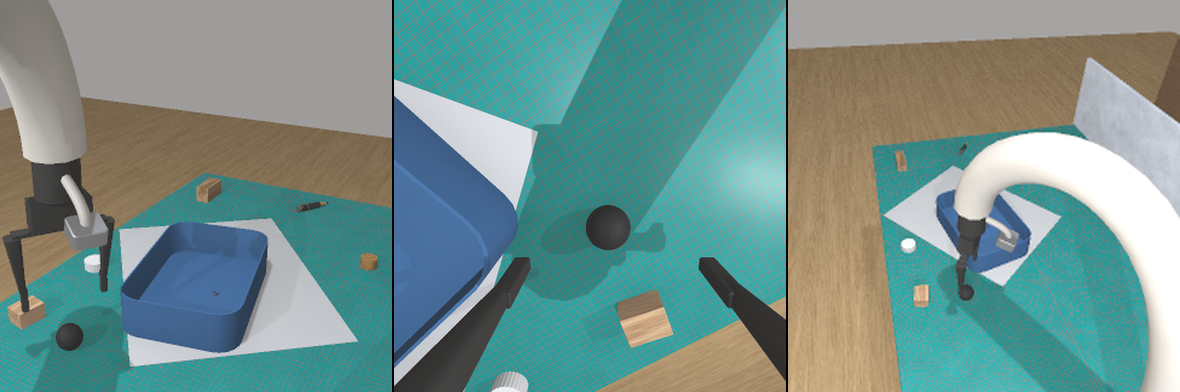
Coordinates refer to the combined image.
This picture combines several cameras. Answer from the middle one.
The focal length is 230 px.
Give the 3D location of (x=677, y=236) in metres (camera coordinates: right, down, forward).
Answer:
(0.088, 0.041, 0.230)

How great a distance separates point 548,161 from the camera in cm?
21.3

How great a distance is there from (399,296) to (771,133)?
39.2 cm

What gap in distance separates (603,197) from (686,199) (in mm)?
80

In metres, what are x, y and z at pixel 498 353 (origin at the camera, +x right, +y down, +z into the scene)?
(-0.103, 0.178, 0.271)

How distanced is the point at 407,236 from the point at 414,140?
105 millimetres

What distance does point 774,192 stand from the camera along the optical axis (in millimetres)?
217

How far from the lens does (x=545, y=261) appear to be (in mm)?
239

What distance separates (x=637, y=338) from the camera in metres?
0.230

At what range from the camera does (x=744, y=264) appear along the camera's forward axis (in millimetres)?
238

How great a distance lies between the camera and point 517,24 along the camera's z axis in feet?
0.607

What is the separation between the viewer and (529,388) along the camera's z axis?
285mm

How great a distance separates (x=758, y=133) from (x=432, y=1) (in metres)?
0.285

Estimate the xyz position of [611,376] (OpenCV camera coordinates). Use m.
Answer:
(0.026, 0.215, 0.279)

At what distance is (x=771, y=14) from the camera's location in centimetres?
17.9

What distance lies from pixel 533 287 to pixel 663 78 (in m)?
0.235

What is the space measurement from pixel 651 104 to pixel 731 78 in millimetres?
71

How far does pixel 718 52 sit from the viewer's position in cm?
18.7
